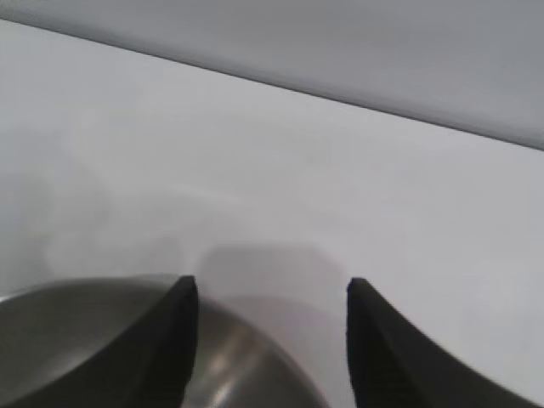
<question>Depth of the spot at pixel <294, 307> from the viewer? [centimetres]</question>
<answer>26.8 cm</answer>
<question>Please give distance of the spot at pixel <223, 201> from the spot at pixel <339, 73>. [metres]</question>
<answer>0.138 m</answer>
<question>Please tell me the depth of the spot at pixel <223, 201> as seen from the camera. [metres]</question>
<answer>0.291 m</answer>
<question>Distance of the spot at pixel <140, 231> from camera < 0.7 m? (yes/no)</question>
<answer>Yes</answer>
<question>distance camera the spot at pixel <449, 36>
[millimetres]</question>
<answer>280 mm</answer>
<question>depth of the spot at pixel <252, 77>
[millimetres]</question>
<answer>362 mm</answer>
